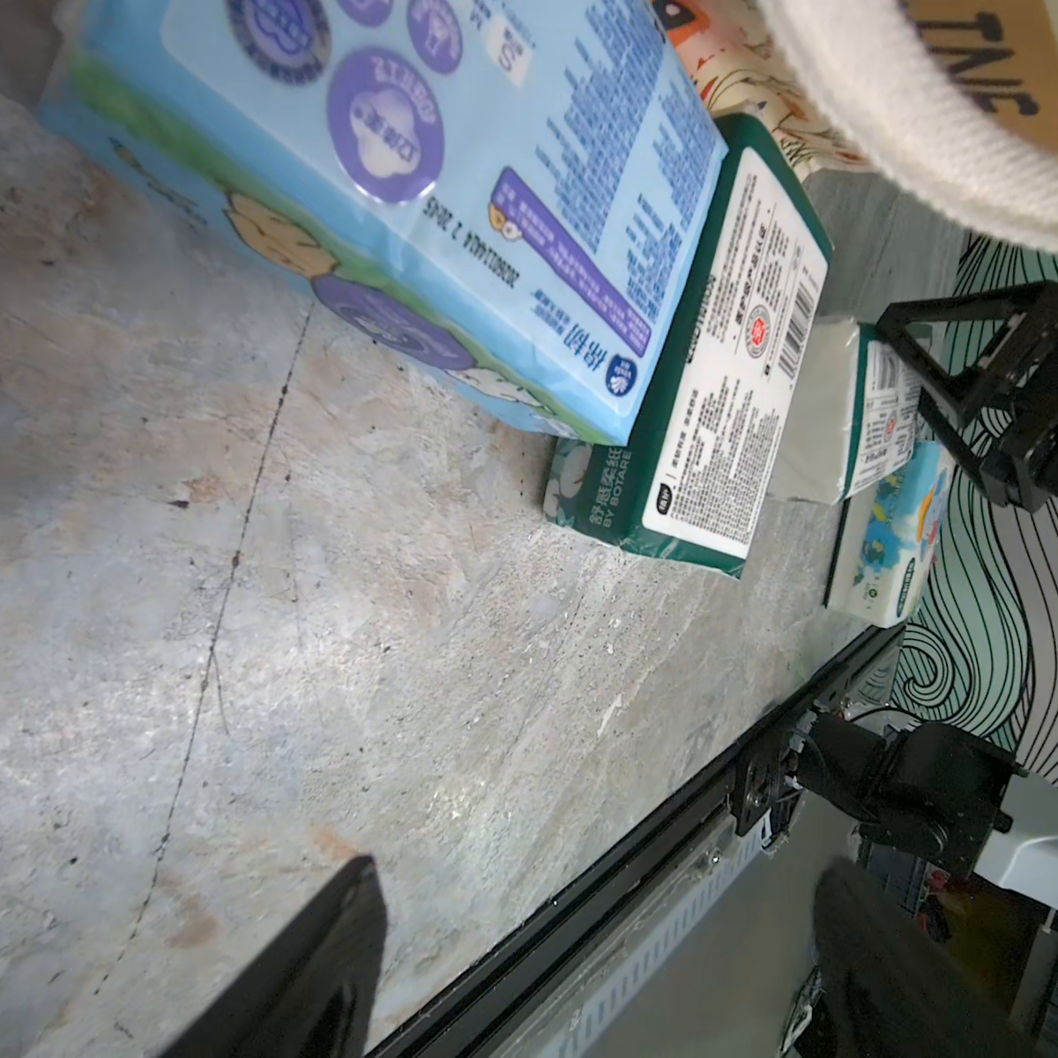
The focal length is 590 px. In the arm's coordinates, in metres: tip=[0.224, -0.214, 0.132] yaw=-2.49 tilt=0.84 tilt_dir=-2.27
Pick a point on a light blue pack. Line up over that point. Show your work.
Light blue pack: at (465, 160)
Where the gripper would land: (290, 631)
Error right in the image ≈ 0.028 m
Error up in the image ≈ 0.109 m
Image right, in the arm's axes = (cos(yaw), sin(yaw)) = (cos(-2.49), sin(-2.49)) = (-0.795, -0.606)
Image up, in the arm's axes = (-sin(yaw), cos(yaw)) = (0.606, -0.795)
Move = error right × image right + error up × image up = 0.028 × (-0.795, -0.606) + 0.109 × (0.606, -0.795) = (0.044, -0.104) m
New position = tip + move = (0.224, -0.214) + (0.044, -0.104) = (0.268, -0.318) m
Distance to move = √(0.044² + (-0.104)²) = 0.113 m
Already lined up (within 0.02 m)? 0.113 ≥ 0.02, so no
